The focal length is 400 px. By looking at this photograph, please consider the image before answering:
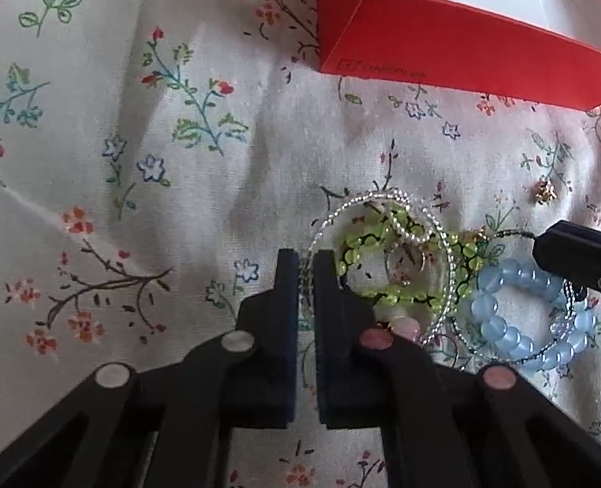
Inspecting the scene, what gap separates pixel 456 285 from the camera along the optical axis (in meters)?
0.156

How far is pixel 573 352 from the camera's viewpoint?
0.168 meters

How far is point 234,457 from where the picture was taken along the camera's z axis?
12.7 centimetres

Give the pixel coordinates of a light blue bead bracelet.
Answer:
[509, 326]

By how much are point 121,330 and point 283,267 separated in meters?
0.060

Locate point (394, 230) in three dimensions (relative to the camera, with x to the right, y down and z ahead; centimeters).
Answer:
(3.6, -0.5, 15.0)

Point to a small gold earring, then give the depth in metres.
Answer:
(544, 193), 0.170 metres

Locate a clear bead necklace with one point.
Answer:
(381, 202)

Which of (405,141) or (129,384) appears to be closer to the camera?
(129,384)

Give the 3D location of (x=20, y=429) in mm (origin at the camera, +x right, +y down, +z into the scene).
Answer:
(-97, 73, 107)

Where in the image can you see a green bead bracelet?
(389, 292)

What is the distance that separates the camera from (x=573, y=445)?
5.3 cm

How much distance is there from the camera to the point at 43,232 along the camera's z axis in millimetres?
117

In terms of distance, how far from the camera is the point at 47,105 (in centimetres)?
11.9

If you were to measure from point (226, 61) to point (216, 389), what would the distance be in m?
0.117

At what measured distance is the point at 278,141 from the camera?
0.142 m

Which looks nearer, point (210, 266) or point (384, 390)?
point (384, 390)

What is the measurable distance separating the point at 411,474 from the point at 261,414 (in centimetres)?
3.2

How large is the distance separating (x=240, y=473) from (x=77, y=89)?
0.488 feet

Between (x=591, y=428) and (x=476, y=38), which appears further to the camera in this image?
(x=591, y=428)

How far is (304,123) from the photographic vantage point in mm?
146
